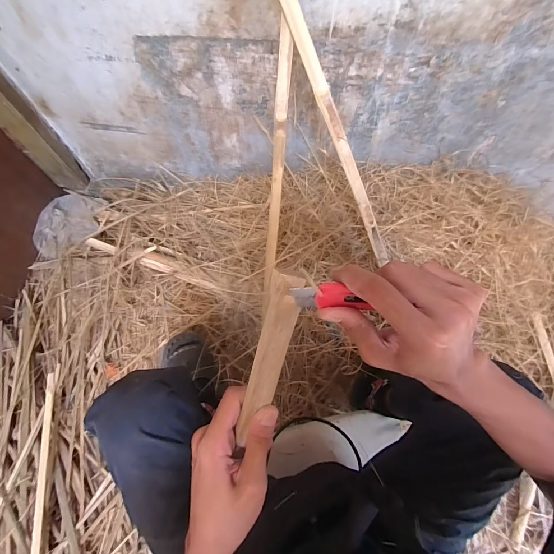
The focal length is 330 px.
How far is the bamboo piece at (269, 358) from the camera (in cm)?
28.0
